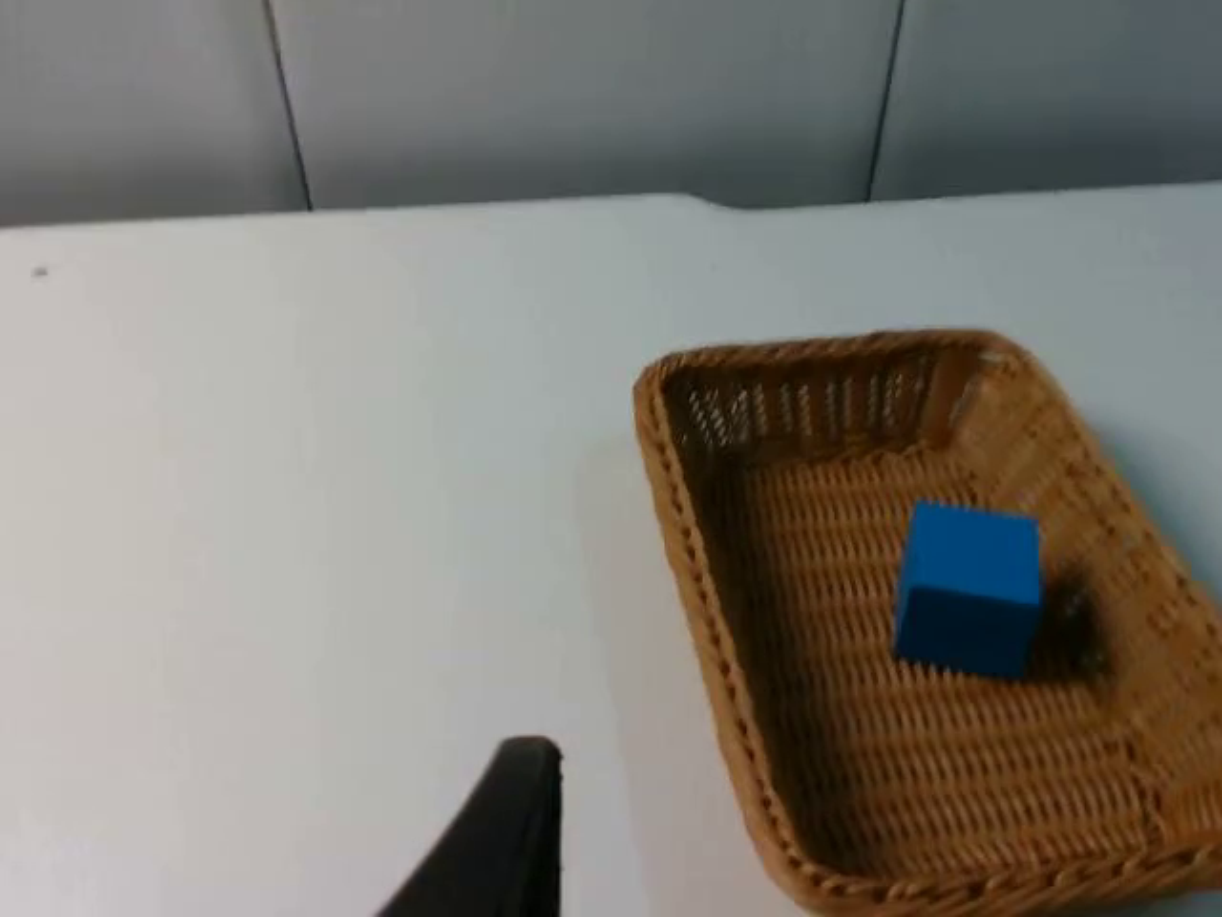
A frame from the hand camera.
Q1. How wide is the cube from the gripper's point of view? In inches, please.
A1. 2.1 inches

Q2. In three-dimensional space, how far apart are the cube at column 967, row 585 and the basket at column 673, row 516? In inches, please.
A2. 4.7 inches

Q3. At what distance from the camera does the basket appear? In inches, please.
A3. 19.2 inches

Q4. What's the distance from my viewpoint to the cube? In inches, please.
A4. 18.1 inches

